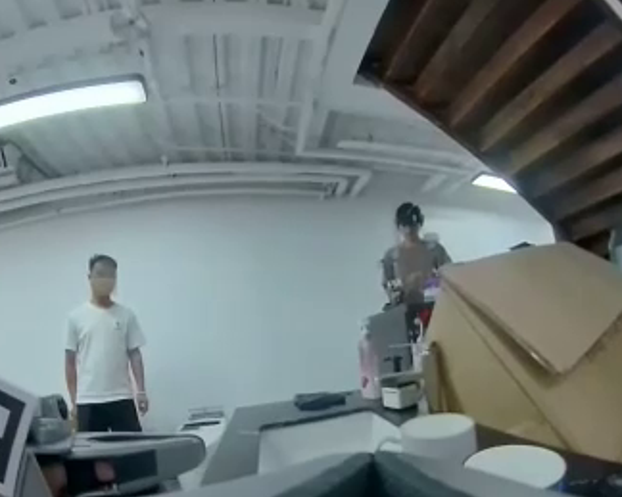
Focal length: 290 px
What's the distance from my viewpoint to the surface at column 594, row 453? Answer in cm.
20 centimeters.
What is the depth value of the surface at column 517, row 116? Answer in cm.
149 centimeters.
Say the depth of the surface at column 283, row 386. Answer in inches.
93 inches.
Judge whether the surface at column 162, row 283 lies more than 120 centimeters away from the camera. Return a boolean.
True
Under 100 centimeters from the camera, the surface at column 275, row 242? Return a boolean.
False
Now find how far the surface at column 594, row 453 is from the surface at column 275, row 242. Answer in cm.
268 centimeters.
